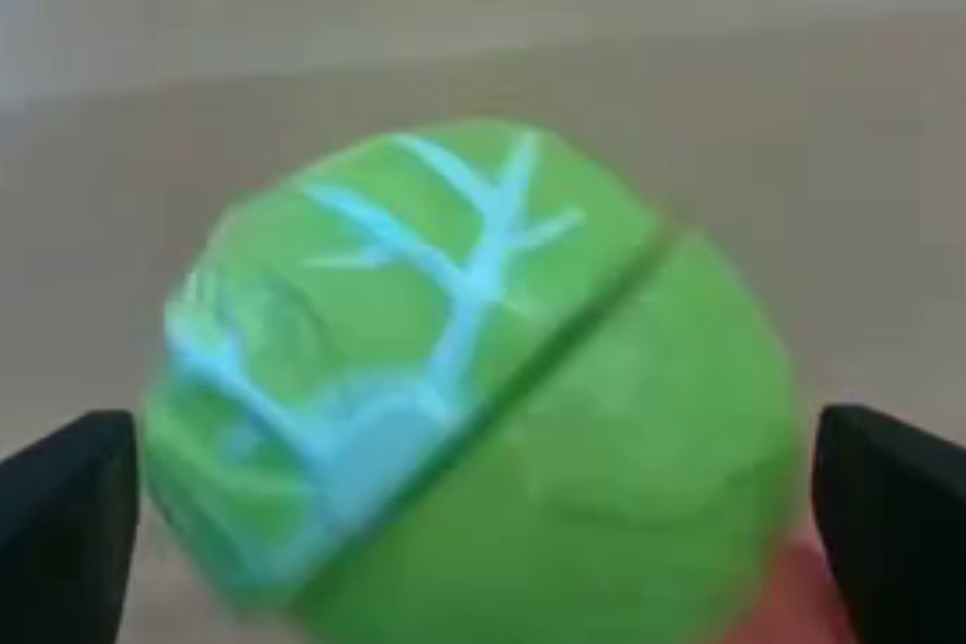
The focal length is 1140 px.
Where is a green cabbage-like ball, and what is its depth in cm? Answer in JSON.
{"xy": [474, 404], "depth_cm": 8.8}
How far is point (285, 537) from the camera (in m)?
0.091
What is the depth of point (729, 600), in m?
0.097
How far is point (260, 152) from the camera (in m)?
0.113
